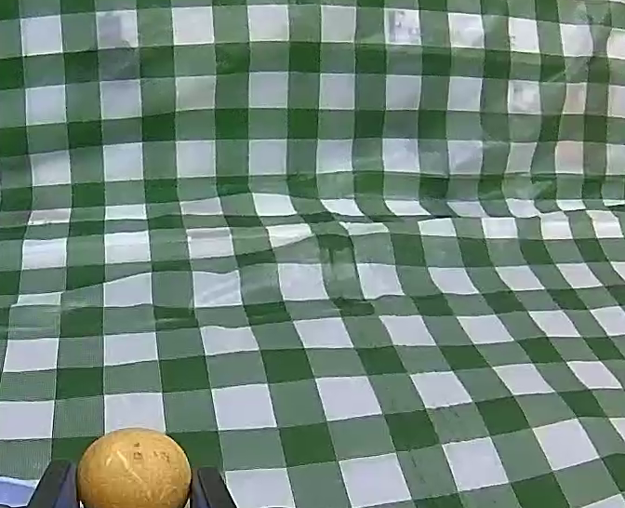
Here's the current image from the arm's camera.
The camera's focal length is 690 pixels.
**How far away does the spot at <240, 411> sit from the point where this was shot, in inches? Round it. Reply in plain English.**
The depth of the spot at <240, 411> is 15 inches.

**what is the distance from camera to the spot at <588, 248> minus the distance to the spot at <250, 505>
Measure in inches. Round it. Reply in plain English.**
The additional distance from the camera to the spot at <588, 248>, beyond the spot at <250, 505>, is 10 inches.

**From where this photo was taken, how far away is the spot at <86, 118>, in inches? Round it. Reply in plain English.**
Along the camera's viewing axis, the spot at <86, 118> is 22 inches out.

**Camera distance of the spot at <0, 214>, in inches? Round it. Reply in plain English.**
From the lens, the spot at <0, 214> is about 21 inches away.

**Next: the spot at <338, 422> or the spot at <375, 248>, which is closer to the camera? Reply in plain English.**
Between the spot at <375, 248> and the spot at <338, 422>, the nearer to the camera turns out to be the spot at <338, 422>.

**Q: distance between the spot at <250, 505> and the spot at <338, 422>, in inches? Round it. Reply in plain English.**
Taking depth into account, the spot at <250, 505> and the spot at <338, 422> are 3 inches apart.

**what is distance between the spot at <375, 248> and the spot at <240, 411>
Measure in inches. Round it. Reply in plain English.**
In the real scene, the spot at <375, 248> and the spot at <240, 411> are separated by 8 inches, point to point.

